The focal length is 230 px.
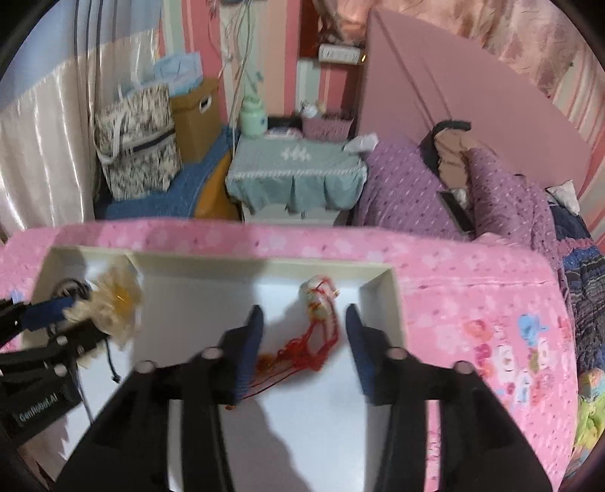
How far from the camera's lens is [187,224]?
192 millimetres

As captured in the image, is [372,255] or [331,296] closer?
[331,296]

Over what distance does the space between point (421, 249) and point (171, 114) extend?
73.6 cm

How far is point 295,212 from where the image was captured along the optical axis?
0.844 m

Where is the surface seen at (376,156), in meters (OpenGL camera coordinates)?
(0.248, 0.309, -0.713)

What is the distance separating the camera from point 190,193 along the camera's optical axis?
63.5 cm

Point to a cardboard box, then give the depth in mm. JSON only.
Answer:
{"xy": [197, 117], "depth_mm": 642}

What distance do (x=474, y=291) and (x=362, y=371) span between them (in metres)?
0.163

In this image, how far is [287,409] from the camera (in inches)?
4.78

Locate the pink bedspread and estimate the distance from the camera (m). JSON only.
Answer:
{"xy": [473, 303], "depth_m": 0.158}

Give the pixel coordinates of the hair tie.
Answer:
[114,307]

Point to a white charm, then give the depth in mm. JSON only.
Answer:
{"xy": [314, 333], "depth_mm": 148}

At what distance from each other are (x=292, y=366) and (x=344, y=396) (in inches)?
1.59

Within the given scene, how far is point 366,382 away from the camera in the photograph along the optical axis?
67 mm

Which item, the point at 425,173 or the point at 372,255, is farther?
the point at 425,173

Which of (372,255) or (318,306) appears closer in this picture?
(318,306)

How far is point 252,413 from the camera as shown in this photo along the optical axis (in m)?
0.118

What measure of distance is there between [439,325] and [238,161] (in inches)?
30.47

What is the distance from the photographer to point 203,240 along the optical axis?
0.182 meters

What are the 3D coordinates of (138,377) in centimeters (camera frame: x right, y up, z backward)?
(-5.5, -4.3, -5.4)

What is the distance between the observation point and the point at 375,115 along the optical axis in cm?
71.1
